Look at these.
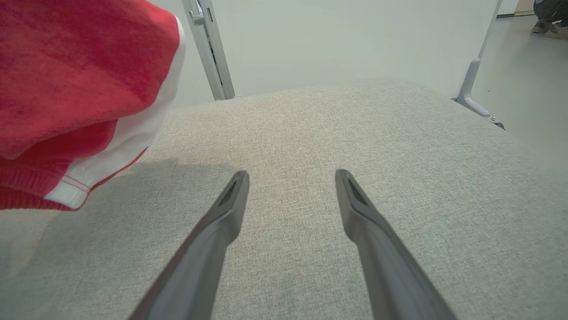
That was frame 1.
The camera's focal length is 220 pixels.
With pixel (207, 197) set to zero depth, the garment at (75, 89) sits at -0.086m.
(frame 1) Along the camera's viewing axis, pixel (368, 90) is 0.388m out.
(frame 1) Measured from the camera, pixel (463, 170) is 0.219m away.
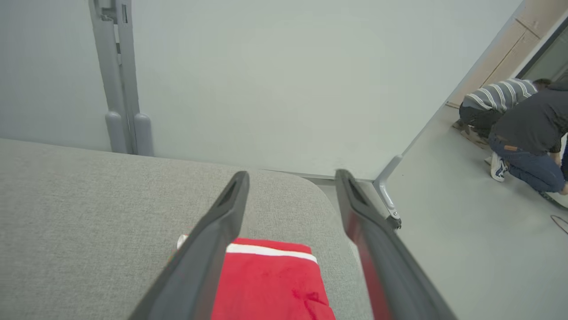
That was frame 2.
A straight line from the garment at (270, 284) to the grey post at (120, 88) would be 0.611m long.
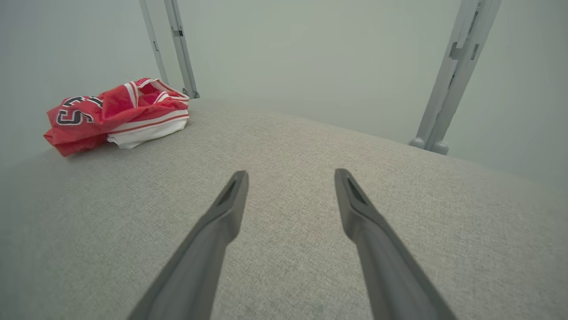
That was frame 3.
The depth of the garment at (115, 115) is 0.302m.
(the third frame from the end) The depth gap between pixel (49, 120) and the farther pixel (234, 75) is 0.606m.
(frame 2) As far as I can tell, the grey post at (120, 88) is 0.549m from the camera.
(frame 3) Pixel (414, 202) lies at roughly 0.244m from the camera.
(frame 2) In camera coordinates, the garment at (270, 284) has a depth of 0.216m.
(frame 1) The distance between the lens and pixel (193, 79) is 0.705m.
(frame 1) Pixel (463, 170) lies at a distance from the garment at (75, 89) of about 0.332m.
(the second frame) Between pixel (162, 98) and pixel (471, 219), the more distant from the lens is pixel (471, 219).
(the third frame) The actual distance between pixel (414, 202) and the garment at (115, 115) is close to 0.405m.
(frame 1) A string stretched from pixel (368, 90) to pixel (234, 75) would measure 0.489m.
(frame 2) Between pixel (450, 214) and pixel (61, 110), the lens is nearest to pixel (61, 110).
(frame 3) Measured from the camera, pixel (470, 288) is 0.166m away.
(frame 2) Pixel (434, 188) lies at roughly 1.414m from the camera.
